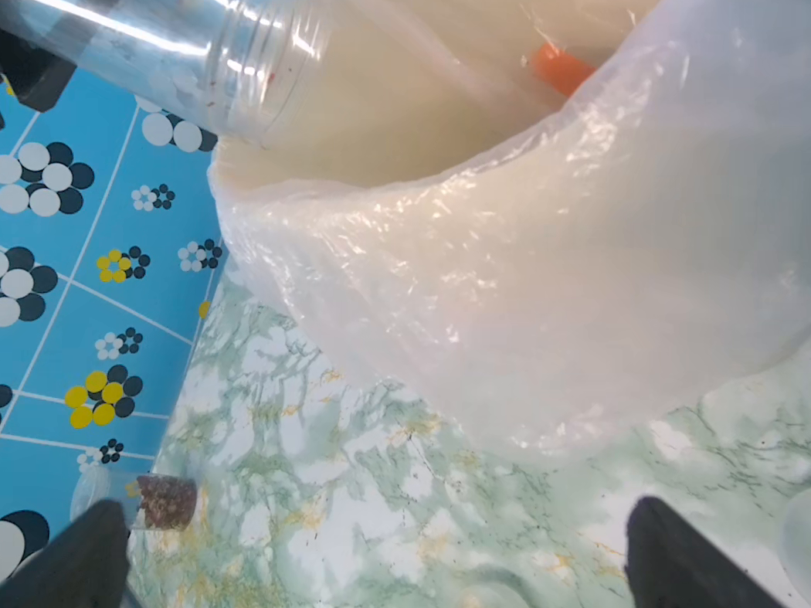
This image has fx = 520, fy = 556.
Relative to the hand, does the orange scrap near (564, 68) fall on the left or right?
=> right
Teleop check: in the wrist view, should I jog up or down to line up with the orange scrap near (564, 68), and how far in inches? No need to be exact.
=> up by 1
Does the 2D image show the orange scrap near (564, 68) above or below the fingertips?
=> above
